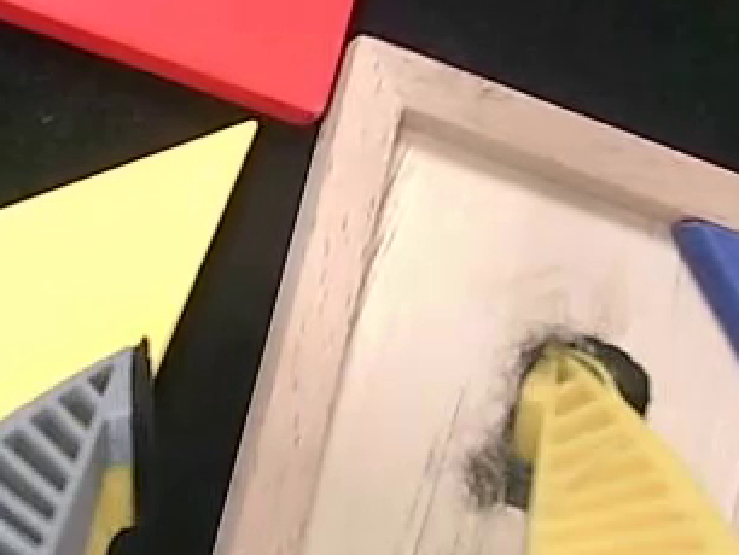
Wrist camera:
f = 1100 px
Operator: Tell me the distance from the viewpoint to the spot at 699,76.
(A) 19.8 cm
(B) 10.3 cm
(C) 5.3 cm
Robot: A
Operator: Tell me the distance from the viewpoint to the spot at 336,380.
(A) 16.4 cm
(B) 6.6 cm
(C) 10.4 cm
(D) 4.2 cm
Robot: A
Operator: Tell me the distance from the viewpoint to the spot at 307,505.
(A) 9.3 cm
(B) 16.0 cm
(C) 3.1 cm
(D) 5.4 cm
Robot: B
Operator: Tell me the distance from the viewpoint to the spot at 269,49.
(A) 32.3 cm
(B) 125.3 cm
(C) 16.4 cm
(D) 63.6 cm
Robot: C
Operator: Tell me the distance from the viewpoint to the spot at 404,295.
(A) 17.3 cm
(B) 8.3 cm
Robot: A
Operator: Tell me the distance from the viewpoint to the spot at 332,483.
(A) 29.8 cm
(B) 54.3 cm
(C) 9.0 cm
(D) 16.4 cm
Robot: D
